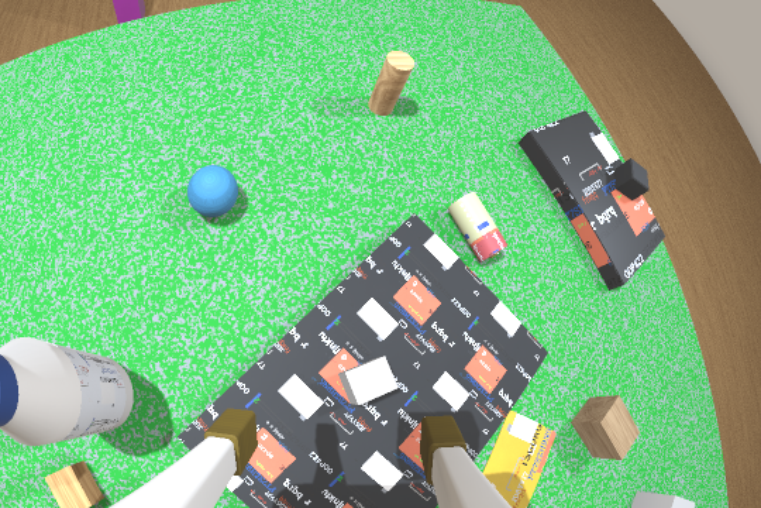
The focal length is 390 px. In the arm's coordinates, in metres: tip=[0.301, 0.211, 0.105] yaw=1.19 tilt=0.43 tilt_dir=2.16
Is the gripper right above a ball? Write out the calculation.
Ball: at (212, 191)
Spot straight below the gripper: (302, 411)
Error right in the picture ~ -0.068 m
Error up in the picture ~ 0.130 m
Picture right, in the arm's axes = (cos(yaw), sin(yaw)) = (cos(1.19), sin(1.19)) = (0.372, 0.928)
Picture up, in the arm's axes = (-sin(yaw), cos(yaw)) = (-0.928, 0.372)
Move = error right * picture right + error up * picture up = -0.068 * (0.372, 0.928) + 0.130 * (-0.928, 0.372) = (-0.146, -0.015) m
Target = tip + move = (0.301, 0.211) + (-0.146, -0.015) = (0.155, 0.196) m
Distance to move = sqrt((-0.146)**2 + (-0.015)**2) = 0.147 m
Lined up (within 0.02 m)? 0.147 >= 0.02, so no
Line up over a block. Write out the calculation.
Block: at (368, 381)
Spot straight below the gripper: (302, 411)
Error right in the picture ~ 0.035 m
Error up in the picture ~ 0.020 m
Picture right, in the arm's axes = (cos(yaw), sin(yaw)) = (cos(1.19), sin(1.19)) = (0.372, 0.928)
Picture up, in the arm's axes = (-sin(yaw), cos(yaw)) = (-0.928, 0.372)
Move = error right * picture right + error up * picture up = 0.035 * (0.372, 0.928) + 0.020 * (-0.928, 0.372) = (-0.006, 0.040) m
Target = tip + move = (0.301, 0.211) + (-0.006, 0.040) = (0.295, 0.251) m
Distance to move = sqrt((-0.006)**2 + 0.040**2) = 0.040 m
Lined up before the move (within 0.02 m)? 0.040 >= 0.02, so no
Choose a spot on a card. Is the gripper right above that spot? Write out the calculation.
Card: at (519, 459)
Spot straight below the gripper: (302, 411)
Error right in the picture ~ 0.165 m
Error up in the picture ~ -0.044 m
Picture right, in the arm's axes = (cos(yaw), sin(yaw)) = (cos(1.19), sin(1.19)) = (0.372, 0.928)
Picture up, in the arm's axes = (-sin(yaw), cos(yaw)) = (-0.928, 0.372)
Move = error right * picture right + error up * picture up = 0.165 * (0.372, 0.928) + (-0.044) * (-0.928, 0.372) = (0.102, 0.137) m
Target = tip + move = (0.301, 0.211) + (0.102, 0.137) = (0.403, 0.348) m
Distance to move = sqrt(0.102**2 + 0.137**2) = 0.171 m
Lined up (within 0.02 m)? 0.171 >= 0.02, so no
